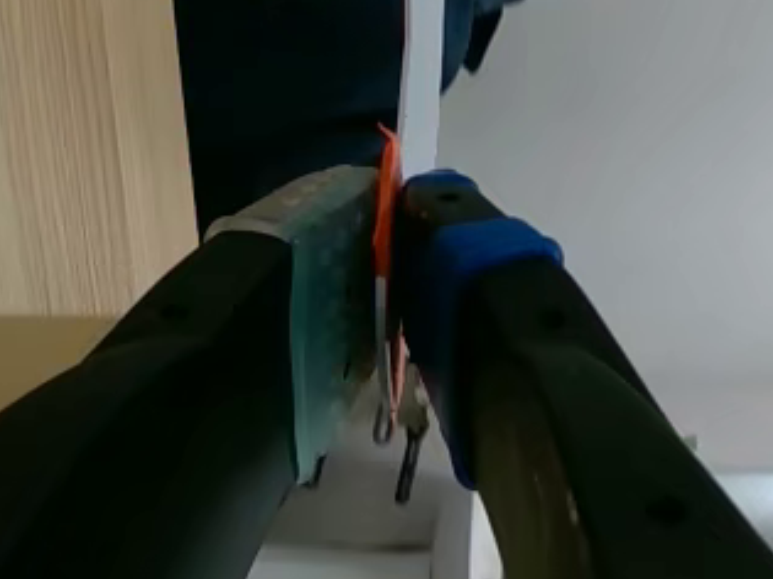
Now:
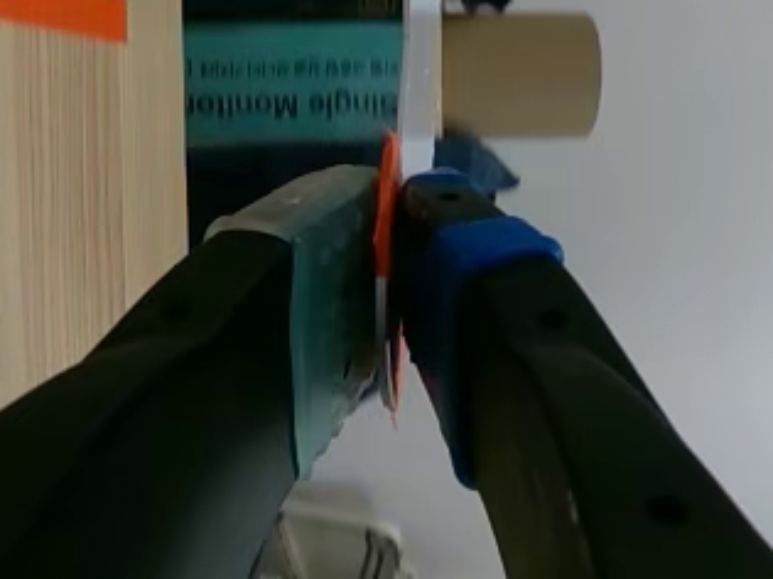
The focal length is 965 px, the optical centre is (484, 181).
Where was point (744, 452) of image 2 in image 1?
[755, 268]
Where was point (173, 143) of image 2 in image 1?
out of view
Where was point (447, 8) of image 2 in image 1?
out of view
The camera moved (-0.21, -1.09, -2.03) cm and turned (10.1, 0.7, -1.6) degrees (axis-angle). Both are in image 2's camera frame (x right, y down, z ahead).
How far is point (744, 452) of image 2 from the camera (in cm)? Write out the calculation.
Match in image 1: (755, 268)
Lens distortion: small
With the camera's turn undone = (755, 268) rotated by (-10.1, -0.7, 1.6) degrees = (746, 451)
Shift in x = 746 - 744 = 2 px, too small to triangulate
Depth ≈ 179.9 cm
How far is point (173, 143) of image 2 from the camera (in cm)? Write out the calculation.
Match in image 1: out of view, so can't triangulate
Depth ≈ 44.3 cm
